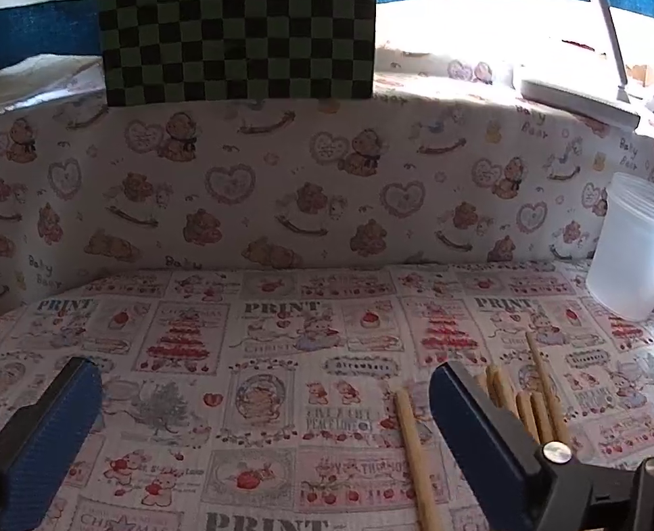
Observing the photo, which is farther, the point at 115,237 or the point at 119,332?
the point at 115,237

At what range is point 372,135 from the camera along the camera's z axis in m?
0.284

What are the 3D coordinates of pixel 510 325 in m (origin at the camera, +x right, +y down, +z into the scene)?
(0.137, 0.044, 0.285)

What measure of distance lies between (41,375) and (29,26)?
265 mm

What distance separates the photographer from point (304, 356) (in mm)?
247

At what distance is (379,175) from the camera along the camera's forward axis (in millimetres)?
303

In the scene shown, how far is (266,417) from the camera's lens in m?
0.209

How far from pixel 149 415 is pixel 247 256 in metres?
0.158

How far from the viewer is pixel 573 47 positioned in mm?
364

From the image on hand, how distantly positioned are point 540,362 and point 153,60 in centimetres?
31.3

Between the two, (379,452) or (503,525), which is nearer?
(503,525)

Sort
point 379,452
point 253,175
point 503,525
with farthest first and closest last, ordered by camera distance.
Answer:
point 253,175 → point 379,452 → point 503,525

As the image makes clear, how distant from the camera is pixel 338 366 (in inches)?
9.48

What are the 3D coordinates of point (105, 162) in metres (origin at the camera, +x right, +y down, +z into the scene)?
(-0.157, -0.074, 0.261)

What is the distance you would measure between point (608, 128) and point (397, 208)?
0.223 meters

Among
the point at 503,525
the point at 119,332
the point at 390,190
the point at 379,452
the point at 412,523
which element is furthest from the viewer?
the point at 390,190

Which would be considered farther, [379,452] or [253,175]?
[253,175]

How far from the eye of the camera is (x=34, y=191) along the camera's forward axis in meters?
0.269

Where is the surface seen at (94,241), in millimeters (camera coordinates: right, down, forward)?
(-185, -18, 294)

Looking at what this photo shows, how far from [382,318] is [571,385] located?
5.63 inches

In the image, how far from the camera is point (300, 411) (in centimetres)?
21.2

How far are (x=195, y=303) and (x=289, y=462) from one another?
0.487 feet

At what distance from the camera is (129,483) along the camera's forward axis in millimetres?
164
